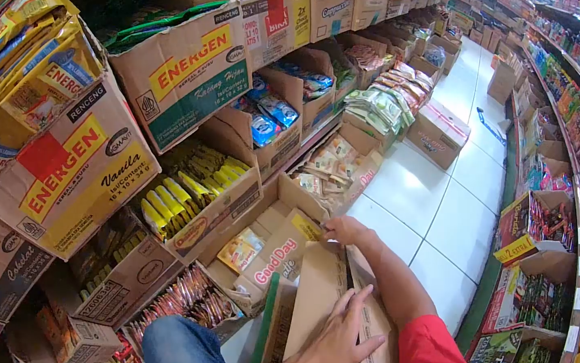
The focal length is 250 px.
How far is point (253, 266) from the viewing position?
0.740 m

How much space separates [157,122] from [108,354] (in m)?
0.610

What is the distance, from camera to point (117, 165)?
0.880 feet

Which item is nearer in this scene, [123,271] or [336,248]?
[123,271]

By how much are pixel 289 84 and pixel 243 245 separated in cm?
52.2

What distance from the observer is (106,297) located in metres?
0.420

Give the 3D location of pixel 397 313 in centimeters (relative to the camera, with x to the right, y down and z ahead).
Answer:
(18.8, 21.2, 35.1)

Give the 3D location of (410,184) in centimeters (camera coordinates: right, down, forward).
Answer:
(51.0, 0.2, 97.7)

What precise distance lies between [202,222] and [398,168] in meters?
0.841

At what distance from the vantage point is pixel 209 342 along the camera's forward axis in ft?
1.515

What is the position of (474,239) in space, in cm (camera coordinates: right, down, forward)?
(81.4, 22.2, 85.7)

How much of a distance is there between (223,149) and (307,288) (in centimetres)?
44.8

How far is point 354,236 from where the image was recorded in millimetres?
547

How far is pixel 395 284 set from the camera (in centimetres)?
38.5

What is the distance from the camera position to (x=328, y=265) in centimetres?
56.4

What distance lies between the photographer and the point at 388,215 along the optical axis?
909mm

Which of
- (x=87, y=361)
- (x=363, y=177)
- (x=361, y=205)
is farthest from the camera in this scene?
(x=361, y=205)

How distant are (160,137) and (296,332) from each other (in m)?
0.395

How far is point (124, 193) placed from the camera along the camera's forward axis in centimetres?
30.3

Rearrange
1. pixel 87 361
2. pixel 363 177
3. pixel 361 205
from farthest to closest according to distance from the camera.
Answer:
pixel 361 205 → pixel 363 177 → pixel 87 361

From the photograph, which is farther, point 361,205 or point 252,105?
point 361,205

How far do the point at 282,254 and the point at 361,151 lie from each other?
0.520 meters

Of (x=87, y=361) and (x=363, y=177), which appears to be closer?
(x=87, y=361)
